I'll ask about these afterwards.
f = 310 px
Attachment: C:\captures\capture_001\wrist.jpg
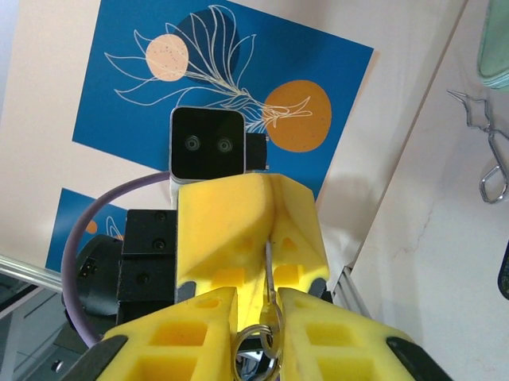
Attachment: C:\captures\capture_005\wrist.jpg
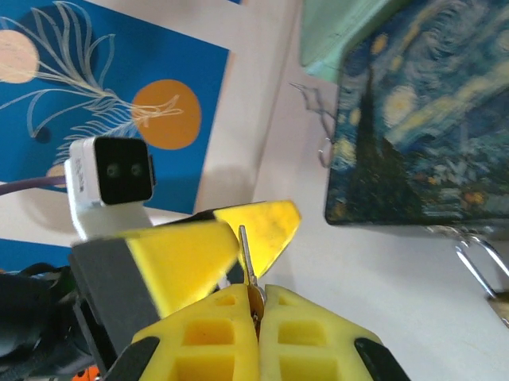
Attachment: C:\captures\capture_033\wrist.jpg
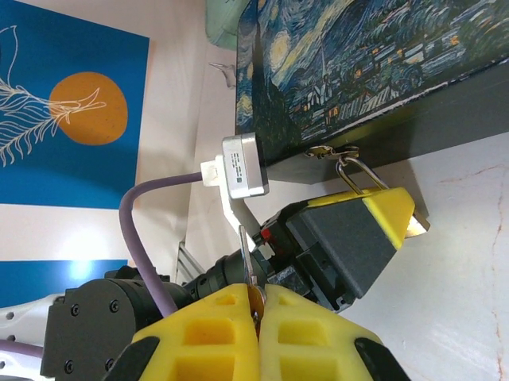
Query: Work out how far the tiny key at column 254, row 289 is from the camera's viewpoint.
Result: 8.7 centimeters
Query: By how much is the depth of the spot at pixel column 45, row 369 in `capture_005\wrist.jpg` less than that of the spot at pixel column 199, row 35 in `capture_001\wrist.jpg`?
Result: 48.5 centimeters
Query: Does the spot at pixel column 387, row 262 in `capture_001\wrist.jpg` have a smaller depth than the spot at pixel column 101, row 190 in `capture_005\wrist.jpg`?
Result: no
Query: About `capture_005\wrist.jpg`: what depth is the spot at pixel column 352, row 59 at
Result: 30.5 centimeters
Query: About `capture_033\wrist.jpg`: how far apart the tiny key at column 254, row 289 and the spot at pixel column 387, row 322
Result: 19.2 centimeters
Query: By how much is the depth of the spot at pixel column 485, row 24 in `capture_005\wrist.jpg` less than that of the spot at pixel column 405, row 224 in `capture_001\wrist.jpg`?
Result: 37.8 centimeters
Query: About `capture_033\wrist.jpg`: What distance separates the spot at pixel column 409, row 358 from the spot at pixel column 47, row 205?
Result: 73.4 centimeters
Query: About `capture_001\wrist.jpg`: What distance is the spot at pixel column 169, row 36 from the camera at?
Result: 69.9 centimeters
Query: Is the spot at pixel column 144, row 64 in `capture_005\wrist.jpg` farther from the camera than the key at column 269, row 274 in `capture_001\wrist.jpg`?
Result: yes
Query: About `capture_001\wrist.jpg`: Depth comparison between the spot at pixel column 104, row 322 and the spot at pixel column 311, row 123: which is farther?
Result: the spot at pixel column 311, row 123
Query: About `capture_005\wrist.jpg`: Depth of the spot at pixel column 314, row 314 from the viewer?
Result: 7.3 centimeters
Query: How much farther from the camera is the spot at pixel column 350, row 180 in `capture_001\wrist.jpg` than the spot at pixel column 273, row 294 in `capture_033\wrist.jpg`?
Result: 65.0 centimeters
